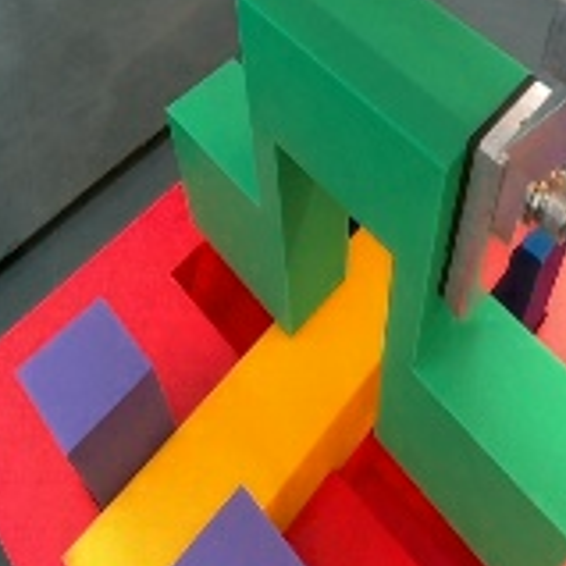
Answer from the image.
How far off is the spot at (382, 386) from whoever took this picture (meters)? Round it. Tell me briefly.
Roughly 0.17 m from the viewpoint.
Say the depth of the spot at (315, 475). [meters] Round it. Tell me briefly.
The camera is 0.20 m from the spot at (315, 475).
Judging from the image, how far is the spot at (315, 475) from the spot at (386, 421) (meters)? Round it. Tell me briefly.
Around 0.03 m, point to point.
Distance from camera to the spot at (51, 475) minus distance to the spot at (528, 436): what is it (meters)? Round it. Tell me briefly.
Depth difference is 0.08 m.
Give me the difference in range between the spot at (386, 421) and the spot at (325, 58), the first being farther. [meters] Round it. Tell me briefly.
Just about 0.06 m.
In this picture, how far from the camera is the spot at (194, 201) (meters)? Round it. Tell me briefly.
Looks like 0.23 m.
